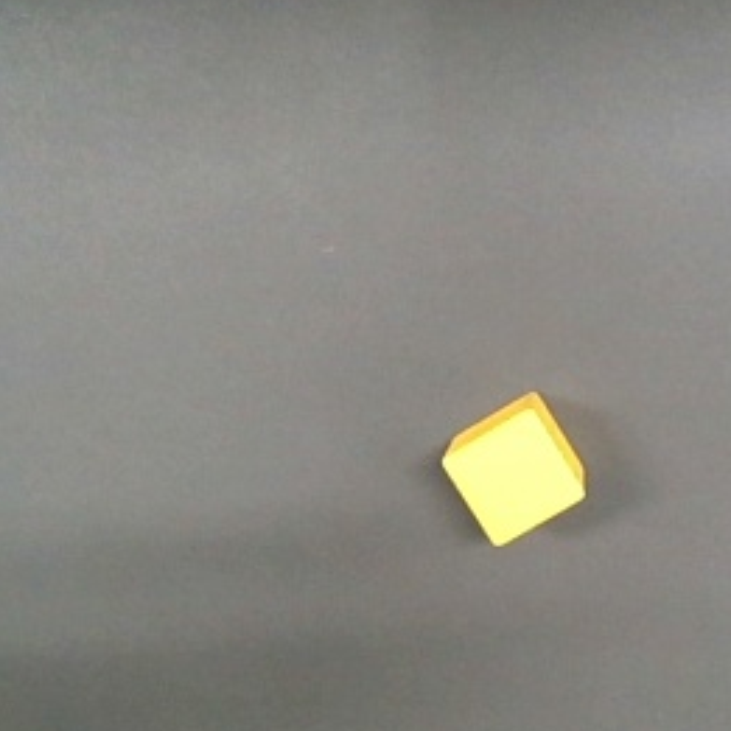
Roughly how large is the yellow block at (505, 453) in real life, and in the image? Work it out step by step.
True size ≈ 5.7 cm
Endpoints: (484, 418), (545, 519)
Size in the image = √((545 - 484)² + (519 - 418)²) = 118 px
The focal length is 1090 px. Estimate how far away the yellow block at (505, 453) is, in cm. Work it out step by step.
Depth = focal length × true size / size in the image = 1090 × 5.7 / 118 = 52.7 cm
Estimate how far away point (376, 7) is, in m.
0.523
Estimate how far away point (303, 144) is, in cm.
53.7
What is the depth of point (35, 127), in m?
0.543
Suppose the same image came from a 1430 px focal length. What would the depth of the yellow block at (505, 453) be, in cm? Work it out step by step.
Depth = focal length × true size / size in the image = 1430 × 5.7 / 118 = 69.1 cm
